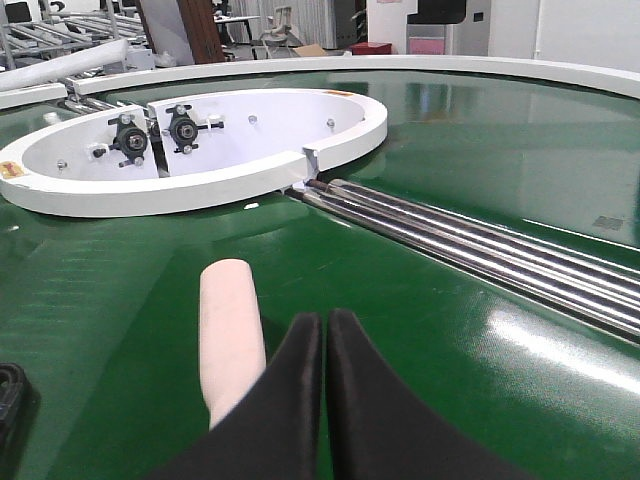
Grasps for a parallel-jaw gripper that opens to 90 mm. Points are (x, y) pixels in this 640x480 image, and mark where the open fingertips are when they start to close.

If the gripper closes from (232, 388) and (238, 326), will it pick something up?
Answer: No

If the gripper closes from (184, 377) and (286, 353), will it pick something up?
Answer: Yes

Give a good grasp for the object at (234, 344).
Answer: [[188, 364], [281, 345]]

